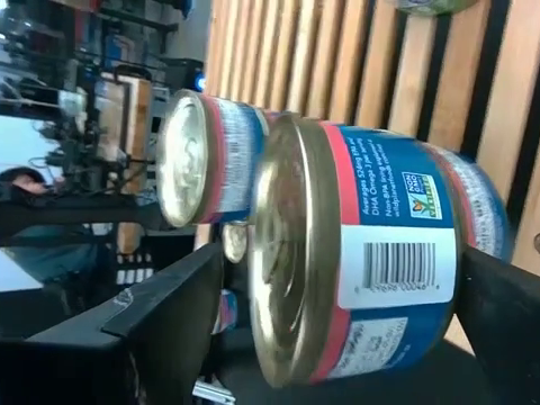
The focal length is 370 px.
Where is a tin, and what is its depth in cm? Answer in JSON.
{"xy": [356, 241], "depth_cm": 9.0}
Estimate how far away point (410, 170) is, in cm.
10.3
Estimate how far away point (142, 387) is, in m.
0.062
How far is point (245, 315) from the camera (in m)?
0.690
